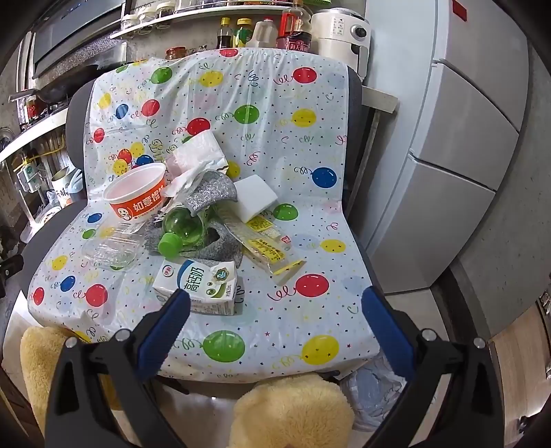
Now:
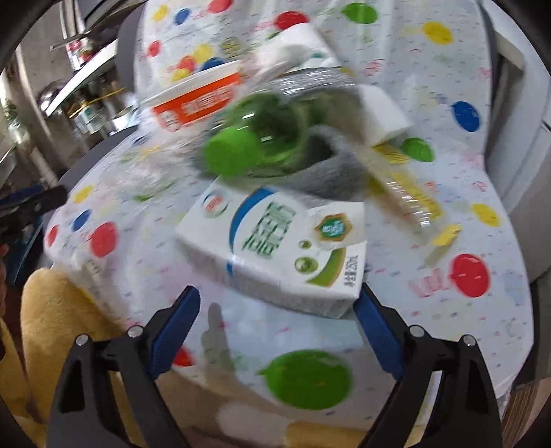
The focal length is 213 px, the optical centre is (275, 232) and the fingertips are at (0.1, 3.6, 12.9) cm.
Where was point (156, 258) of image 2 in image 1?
[138, 302]
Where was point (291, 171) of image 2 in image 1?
[200, 247]
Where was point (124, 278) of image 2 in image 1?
[117, 316]
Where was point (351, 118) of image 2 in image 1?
[231, 208]
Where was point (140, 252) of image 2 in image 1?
[125, 300]
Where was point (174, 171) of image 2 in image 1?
[134, 250]
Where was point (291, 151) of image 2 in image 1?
[199, 236]
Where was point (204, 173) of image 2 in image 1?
[153, 252]
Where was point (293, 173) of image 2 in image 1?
[201, 249]
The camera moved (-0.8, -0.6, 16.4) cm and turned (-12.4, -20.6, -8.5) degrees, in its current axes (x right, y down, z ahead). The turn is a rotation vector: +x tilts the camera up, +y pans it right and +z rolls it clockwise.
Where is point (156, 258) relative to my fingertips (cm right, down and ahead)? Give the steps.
Same point in image 1: (138, 302)
Lens distortion: too large to triangulate
Depth ≈ 15.1 cm
Right of the camera ≈ -9.5 cm
Down from the camera ≈ 2.1 cm
From the fingertips = (right, down, depth) − fingertips = (-9.5, 2.1, 15.1) − (0.1, 3.6, 12.9) = (-9.6, -1.5, 2.2) cm
Is that point where the fingertips would close? no
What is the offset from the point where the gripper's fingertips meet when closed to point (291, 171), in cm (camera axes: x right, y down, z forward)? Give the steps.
Same point in image 1: (200, 247)
Lens distortion: small
With the camera's turn undone = (200, 247) rotated by (12.4, 20.6, 8.5) degrees = (281, 196)
Shift in y = 196 − 171 = 25 px
Pixels from centre = 196 − 232 = -36 px
Depth = (focal length × move down − pixels from centre × move ahead) / shift = (213 × (-0.6) − (-36) × 16.4) / 25 = (-127.8 − (-590.4)) / 25 = 462.6 / 25 = 18.5 cm
Right of the camera ≈ 1.5 cm
Down from the camera ≈ -5.5 cm
From the fingertips = (right, down, depth) − fingertips = (1.5, -5.5, 18.5) − (0.1, 3.6, 12.9) = (1.4, -9.1, 5.6) cm
Is that point where the fingertips would close? no
